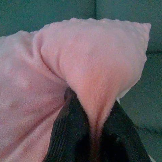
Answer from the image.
> Looking at this photo, would you say the pillow at (19, 94) is nearer to the camera than pixel (79, 141)?
A) No
B) Yes
A
> Pixel (18, 76) farther than pixel (61, 116) by?
A) 2 cm
B) 4 cm
C) 5 cm
B
> Would pixel (11, 91) be farther from the viewpoint than pixel (95, 13)?
A) No
B) Yes
A
> Estimate the real-world distance between pixel (57, 32) and pixel (11, 91).
A) 4 cm
B) 8 cm
C) 6 cm
D) 13 cm
C
> Depth estimate for pixel (47, 30), please.
A) 19 cm
B) 11 cm
B
